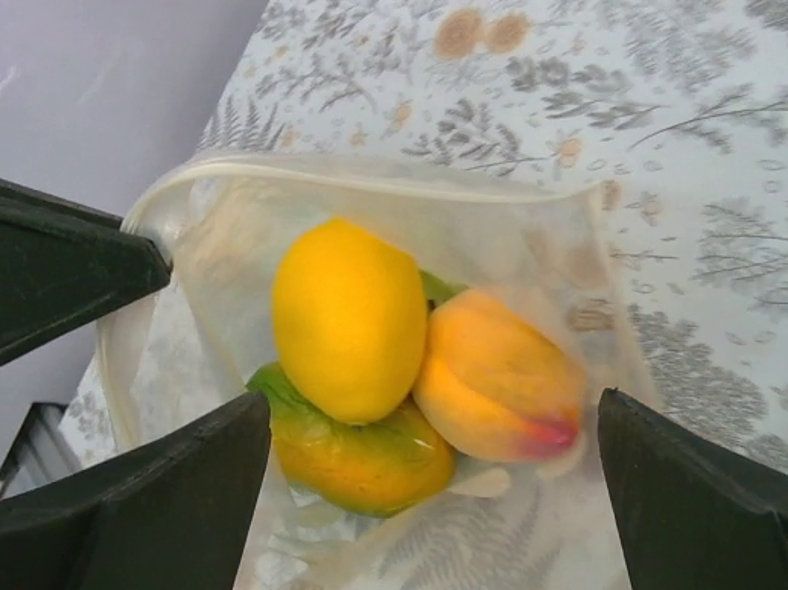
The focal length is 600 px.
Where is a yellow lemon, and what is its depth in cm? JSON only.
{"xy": [349, 294], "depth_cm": 23.3}
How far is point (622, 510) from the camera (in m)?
0.130
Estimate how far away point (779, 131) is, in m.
0.284
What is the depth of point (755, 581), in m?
0.076
